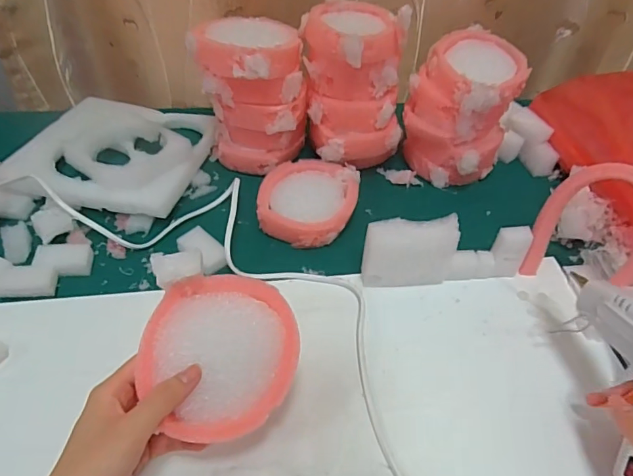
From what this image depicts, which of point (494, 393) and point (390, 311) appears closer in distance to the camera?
point (494, 393)

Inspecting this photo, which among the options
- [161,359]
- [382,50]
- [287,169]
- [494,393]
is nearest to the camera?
[161,359]

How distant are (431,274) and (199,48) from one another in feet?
0.990

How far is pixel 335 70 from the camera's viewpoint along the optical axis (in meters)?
0.476

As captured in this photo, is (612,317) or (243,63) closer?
(612,317)

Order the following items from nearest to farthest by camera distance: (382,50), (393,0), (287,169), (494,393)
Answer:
(494,393) < (382,50) < (287,169) < (393,0)

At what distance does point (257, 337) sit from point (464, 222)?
292 mm

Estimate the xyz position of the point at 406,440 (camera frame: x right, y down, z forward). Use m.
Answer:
(0.065, 0.145, 0.340)

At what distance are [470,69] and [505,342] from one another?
0.914 ft

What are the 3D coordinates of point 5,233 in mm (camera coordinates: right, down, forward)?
(-288, -4, 437)

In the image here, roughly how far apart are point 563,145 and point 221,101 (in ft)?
1.268

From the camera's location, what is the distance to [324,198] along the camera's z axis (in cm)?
48.1

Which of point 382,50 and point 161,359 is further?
point 382,50

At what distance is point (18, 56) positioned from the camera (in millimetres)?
638

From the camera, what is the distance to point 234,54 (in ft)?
1.417

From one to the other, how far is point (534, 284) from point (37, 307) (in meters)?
0.431

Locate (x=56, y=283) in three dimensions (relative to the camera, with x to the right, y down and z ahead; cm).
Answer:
(-22.7, 4.0, 41.2)

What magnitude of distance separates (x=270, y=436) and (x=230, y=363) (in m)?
0.068

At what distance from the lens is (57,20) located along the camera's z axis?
63.6cm

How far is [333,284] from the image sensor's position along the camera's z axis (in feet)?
1.359

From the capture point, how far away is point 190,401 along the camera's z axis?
29.1 centimetres

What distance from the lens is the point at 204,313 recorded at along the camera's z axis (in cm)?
30.1

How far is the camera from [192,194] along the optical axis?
506 millimetres
